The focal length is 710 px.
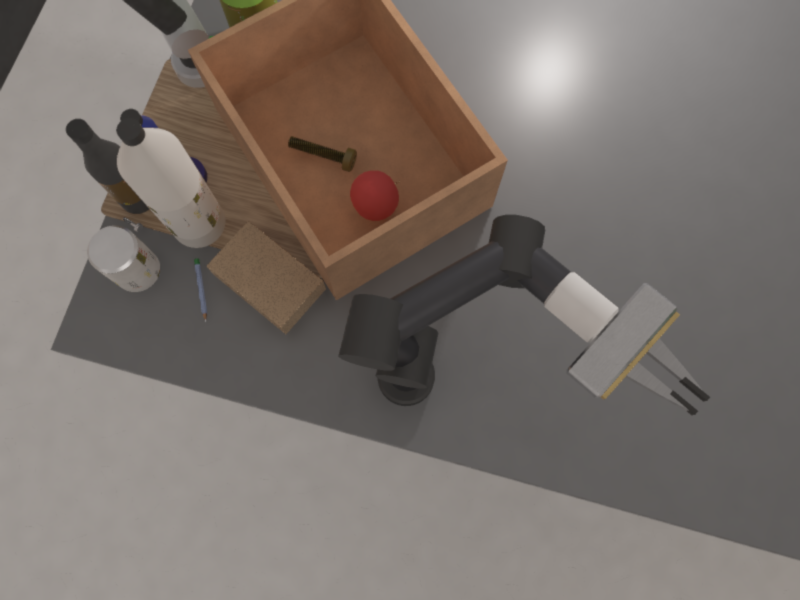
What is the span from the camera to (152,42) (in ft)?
7.448

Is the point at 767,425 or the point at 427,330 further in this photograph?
the point at 767,425

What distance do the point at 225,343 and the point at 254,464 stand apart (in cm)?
90.6

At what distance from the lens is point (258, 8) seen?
3.626 feet

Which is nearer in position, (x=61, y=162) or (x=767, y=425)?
(x=767, y=425)

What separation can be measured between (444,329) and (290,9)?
545 millimetres

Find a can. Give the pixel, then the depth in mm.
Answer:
(123, 258), 1036 mm

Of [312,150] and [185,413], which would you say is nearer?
[312,150]

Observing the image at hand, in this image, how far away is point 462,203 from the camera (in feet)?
3.491

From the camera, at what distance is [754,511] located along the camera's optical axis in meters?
1.050

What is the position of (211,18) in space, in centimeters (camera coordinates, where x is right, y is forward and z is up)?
(-33.6, 126.8, 50.2)

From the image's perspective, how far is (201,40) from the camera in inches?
44.51

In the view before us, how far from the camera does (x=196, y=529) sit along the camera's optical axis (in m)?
1.887

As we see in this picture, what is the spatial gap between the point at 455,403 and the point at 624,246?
0.378m

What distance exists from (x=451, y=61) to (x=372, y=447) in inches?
42.84

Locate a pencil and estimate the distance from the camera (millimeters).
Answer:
(200, 288), 1130 millimeters

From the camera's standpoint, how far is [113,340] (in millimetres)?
1117

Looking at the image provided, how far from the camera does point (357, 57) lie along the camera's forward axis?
4.072 feet

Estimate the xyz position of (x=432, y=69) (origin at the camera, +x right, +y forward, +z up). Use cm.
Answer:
(4.8, 104.6, 33.9)
